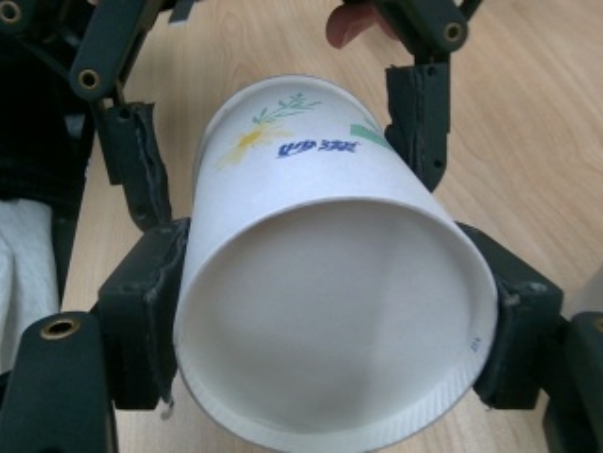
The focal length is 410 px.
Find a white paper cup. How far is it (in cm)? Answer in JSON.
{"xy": [336, 321], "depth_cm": 7.0}
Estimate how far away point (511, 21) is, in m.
0.308
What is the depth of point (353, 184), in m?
0.065
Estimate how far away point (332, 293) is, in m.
0.068
